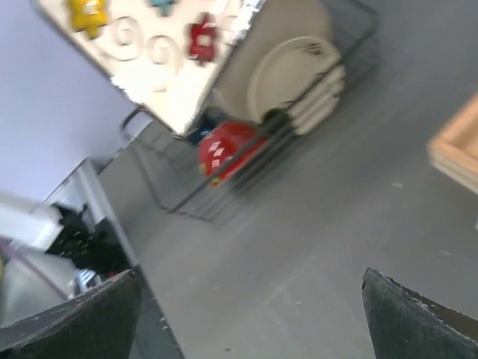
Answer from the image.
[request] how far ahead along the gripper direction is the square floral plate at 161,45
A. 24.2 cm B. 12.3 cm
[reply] A. 24.2 cm
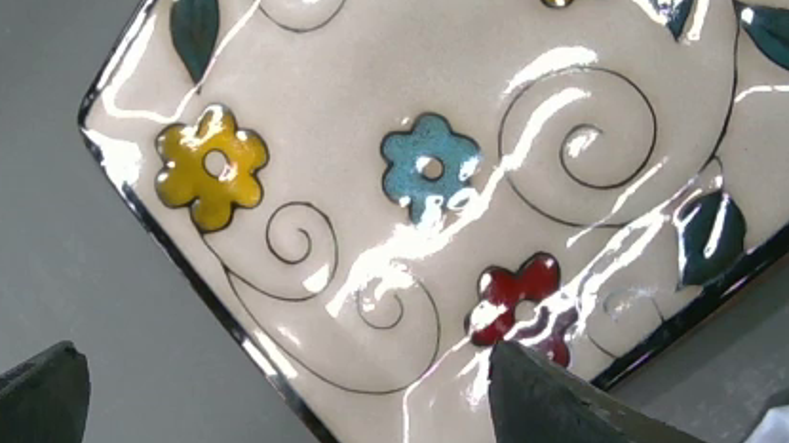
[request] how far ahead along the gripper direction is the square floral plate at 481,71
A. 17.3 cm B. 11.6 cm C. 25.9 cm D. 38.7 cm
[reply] B. 11.6 cm
